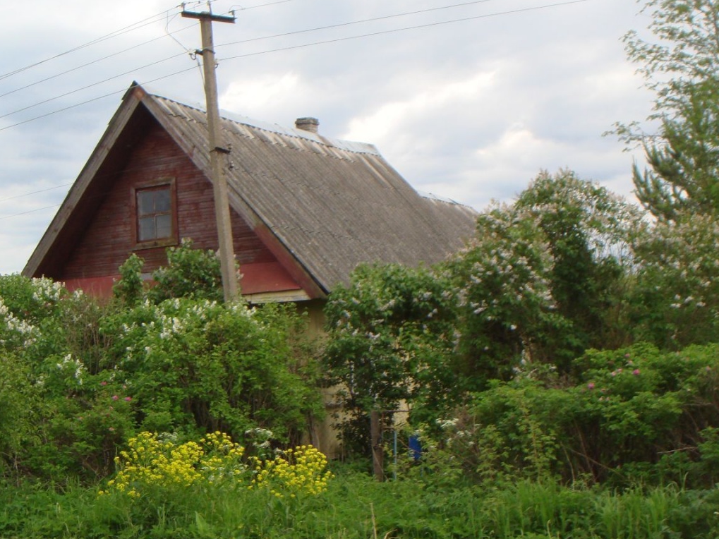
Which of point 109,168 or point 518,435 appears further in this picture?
point 109,168

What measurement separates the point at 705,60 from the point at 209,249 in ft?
32.3

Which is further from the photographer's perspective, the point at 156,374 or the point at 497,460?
the point at 156,374

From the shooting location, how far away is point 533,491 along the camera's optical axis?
7364 mm

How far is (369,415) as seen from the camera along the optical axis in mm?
13613

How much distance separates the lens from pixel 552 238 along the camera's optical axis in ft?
41.3

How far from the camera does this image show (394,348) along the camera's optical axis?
43.6 feet

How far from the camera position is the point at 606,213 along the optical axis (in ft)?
41.2

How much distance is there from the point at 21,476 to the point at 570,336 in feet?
24.1

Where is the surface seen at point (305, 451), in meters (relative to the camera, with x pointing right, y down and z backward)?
(-0.66, 2.22, -10.86)

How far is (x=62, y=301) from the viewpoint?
14.0 meters

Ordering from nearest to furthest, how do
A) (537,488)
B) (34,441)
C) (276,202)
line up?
(537,488), (34,441), (276,202)

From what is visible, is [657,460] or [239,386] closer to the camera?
[657,460]

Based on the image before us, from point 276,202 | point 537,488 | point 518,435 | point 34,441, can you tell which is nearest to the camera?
point 537,488

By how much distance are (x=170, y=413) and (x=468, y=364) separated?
13.5 feet

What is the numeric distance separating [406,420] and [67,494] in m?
5.13

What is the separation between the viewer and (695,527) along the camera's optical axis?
6.60m

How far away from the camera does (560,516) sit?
7086mm

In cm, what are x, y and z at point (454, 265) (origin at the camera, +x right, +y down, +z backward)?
(136, -6, -1257)

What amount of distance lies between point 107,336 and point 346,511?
6.55 m

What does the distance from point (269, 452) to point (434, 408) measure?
2.39m

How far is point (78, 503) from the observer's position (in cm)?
933

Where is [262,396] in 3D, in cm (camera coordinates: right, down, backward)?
(-135, 175, -1236)
